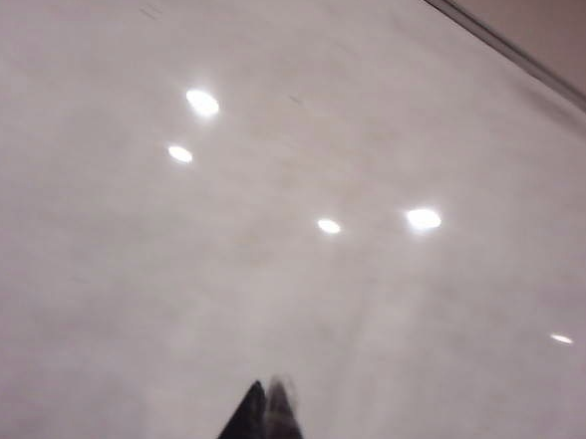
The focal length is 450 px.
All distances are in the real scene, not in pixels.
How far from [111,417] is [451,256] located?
0.29 meters

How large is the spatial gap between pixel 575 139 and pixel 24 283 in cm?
48.4

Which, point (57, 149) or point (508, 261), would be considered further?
point (508, 261)

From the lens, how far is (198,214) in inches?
12.79

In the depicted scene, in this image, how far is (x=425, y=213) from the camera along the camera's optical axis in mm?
381

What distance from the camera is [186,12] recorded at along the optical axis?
0.33 meters

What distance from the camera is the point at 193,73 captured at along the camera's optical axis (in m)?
0.33

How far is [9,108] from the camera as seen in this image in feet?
0.96

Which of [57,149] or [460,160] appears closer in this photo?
[57,149]

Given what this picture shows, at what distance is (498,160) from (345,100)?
157 millimetres

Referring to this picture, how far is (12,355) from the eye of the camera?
28.5 centimetres

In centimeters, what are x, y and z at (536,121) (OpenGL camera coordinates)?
(23.1, 9.2, -42.6)

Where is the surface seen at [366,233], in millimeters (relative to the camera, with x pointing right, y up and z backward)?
(59, -11, -364)

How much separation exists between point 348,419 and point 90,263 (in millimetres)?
220

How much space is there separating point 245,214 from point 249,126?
0.07m

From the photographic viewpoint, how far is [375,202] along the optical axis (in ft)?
1.21

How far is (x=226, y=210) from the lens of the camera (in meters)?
0.33

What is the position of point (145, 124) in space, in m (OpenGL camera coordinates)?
(-0.103, 0.066, -0.318)

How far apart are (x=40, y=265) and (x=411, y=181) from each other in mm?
280

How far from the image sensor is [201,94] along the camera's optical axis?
0.33 metres

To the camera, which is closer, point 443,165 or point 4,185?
point 4,185
